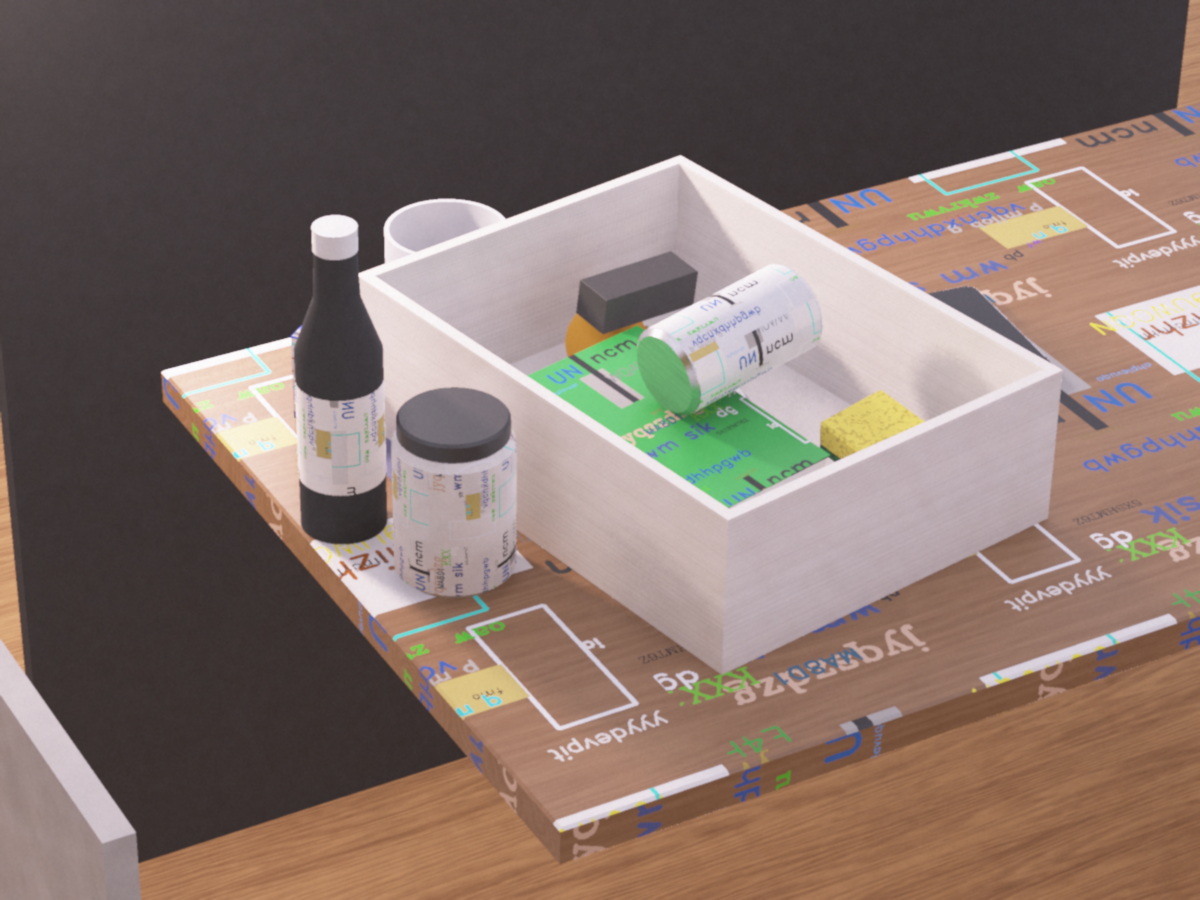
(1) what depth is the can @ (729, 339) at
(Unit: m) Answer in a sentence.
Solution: From the lens, the can @ (729, 339) is about 2.32 m away.
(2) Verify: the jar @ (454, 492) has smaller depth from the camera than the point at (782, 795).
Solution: yes
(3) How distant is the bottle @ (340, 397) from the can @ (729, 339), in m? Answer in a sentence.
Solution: The estimated distance from the bottle @ (340, 397) to the can @ (729, 339) is 0.27 m.
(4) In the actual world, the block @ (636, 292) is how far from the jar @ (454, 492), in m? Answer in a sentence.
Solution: The jar @ (454, 492) lies at a distance from the block @ (636, 292) of about 0.29 m.
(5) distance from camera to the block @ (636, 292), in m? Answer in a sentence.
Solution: The block @ (636, 292) lies at roughly 2.43 m from the camera.
